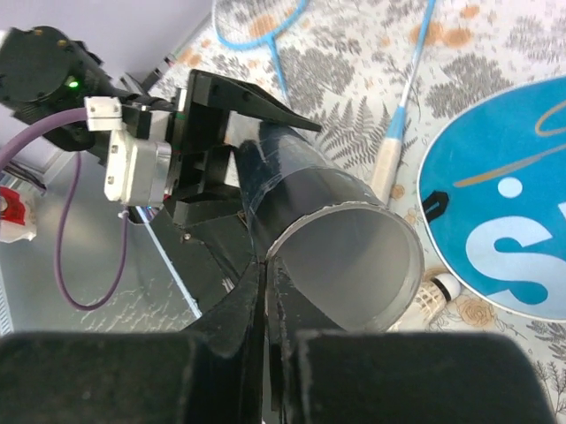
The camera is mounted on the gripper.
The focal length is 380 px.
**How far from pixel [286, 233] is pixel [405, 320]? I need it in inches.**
11.3

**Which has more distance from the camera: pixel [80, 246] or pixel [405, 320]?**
pixel [80, 246]

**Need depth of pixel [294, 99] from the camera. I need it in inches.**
22.2

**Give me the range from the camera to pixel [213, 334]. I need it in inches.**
2.9

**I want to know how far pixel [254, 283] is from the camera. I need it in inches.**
4.3

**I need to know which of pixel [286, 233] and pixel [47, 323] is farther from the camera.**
pixel [47, 323]

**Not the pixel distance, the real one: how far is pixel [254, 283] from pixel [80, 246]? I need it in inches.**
26.0

